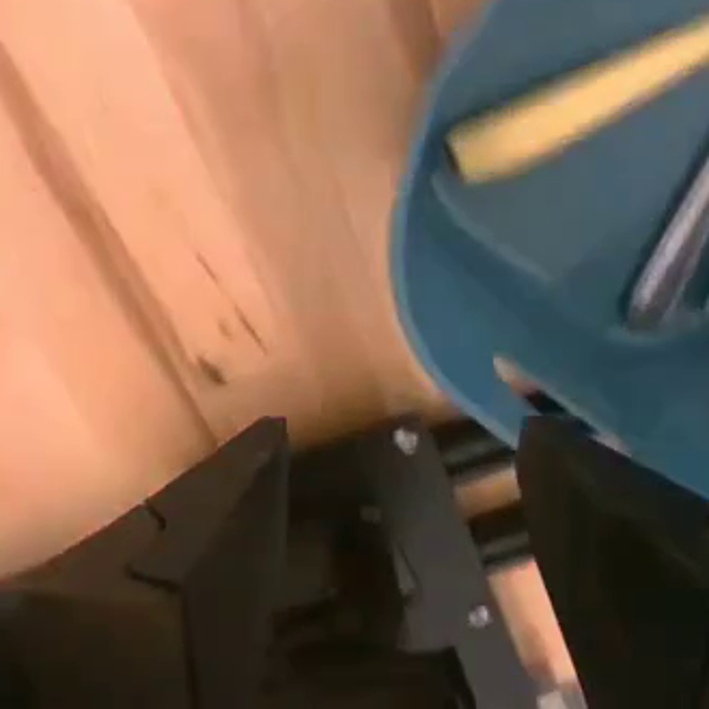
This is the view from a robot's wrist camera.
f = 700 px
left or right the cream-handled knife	right
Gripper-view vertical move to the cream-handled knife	up
